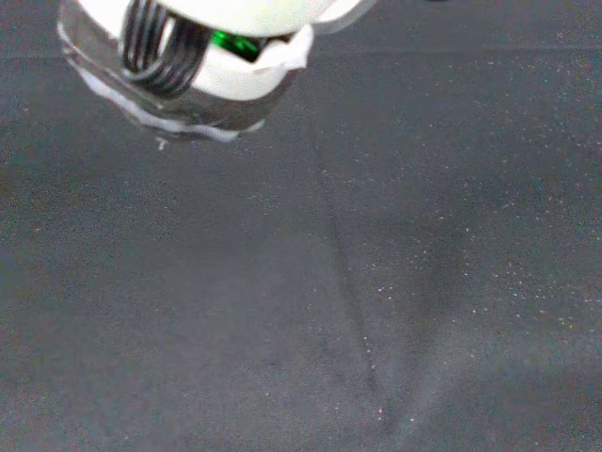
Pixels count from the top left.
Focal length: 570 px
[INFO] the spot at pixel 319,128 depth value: 18.0 in
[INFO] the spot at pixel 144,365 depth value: 11.0 in
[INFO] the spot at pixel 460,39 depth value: 23.8 in
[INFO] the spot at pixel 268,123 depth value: 18.0 in
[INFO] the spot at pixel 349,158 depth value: 16.7 in
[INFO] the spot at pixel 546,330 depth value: 12.1 in
